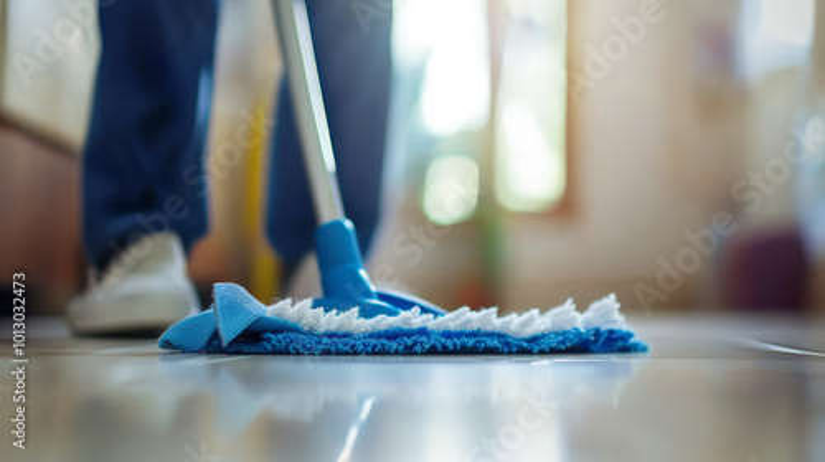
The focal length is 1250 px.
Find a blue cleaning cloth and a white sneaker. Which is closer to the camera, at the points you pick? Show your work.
Blue cleaning cloth: at (301, 337), depth ~ 106.2 cm
White sneaker: at (137, 291), depth ~ 132.9 cm
Compare the depths: 106.2 < 132.9
Closer: blue cleaning cloth
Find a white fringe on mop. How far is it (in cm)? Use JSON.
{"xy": [456, 317], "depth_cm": 109.1}
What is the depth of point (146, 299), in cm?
132.8
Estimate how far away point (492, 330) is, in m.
1.093
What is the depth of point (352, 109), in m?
1.588
